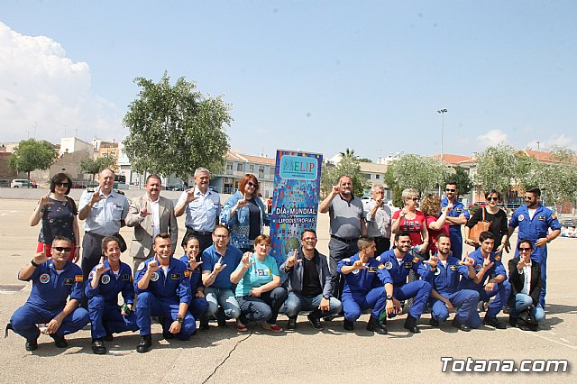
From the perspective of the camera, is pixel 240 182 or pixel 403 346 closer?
pixel 403 346

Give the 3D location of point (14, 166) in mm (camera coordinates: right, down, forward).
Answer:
(-39407, -3700, 68750)

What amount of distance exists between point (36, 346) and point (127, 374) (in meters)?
1.17

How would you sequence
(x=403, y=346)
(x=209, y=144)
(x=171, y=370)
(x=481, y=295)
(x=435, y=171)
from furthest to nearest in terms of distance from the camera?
(x=435, y=171) > (x=209, y=144) > (x=481, y=295) > (x=403, y=346) > (x=171, y=370)

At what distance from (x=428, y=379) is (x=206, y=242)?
3.17 m

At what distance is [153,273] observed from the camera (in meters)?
5.05

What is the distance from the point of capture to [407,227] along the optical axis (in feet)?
21.5

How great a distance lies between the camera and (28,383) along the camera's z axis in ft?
12.6

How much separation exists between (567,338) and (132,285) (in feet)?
16.8

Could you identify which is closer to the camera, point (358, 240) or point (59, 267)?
point (59, 267)

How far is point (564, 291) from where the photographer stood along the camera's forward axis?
8695mm

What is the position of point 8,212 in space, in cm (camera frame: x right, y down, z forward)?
(-1418, 103, 2419)

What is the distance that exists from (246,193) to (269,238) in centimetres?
74

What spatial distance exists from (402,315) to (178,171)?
24507 millimetres

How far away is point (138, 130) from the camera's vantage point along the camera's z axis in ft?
94.3

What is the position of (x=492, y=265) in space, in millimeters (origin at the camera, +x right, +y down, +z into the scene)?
(2633, 948, 6156)

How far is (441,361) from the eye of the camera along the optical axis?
471 centimetres

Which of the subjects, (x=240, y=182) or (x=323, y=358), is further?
(x=240, y=182)

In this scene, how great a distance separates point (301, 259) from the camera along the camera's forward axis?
5836 millimetres

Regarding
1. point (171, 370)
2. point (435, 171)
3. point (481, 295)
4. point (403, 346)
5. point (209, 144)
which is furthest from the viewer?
point (435, 171)

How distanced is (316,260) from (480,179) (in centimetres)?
4047

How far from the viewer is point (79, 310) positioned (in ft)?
15.6

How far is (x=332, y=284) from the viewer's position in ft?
19.6
